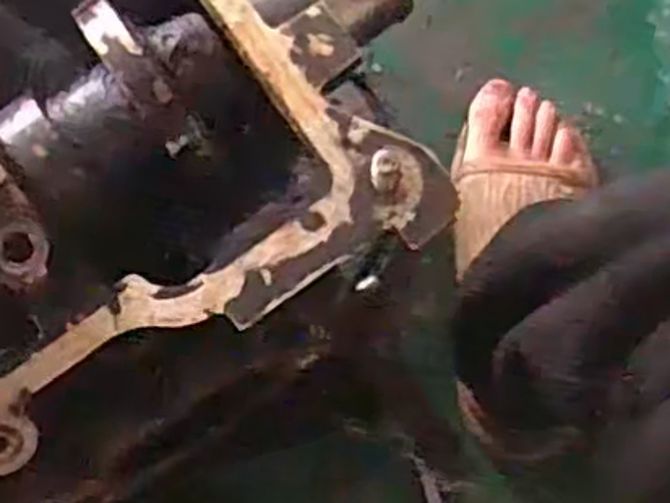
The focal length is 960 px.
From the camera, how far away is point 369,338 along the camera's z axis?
73.7 cm

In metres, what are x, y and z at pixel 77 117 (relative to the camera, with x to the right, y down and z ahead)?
(-0.059, -0.030, 0.221)

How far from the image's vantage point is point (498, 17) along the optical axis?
787mm

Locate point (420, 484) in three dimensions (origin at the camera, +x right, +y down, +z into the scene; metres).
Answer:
(0.066, 0.180, 0.724)

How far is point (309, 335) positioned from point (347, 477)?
118mm

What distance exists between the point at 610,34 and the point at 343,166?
58.8 cm

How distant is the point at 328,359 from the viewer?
74.5 centimetres

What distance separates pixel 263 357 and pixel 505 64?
0.999 ft

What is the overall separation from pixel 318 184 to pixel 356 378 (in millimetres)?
525

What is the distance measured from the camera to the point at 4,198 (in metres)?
0.21

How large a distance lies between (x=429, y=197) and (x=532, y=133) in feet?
1.64

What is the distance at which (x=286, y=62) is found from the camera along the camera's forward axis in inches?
9.17

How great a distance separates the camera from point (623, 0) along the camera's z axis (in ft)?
2.47

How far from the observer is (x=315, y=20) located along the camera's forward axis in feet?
0.77

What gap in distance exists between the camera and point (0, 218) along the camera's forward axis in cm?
21.0

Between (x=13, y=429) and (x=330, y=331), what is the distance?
1.694ft

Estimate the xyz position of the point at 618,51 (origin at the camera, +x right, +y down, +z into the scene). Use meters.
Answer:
(0.219, -0.152, 0.756)

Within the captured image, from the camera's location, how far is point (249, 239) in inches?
8.96
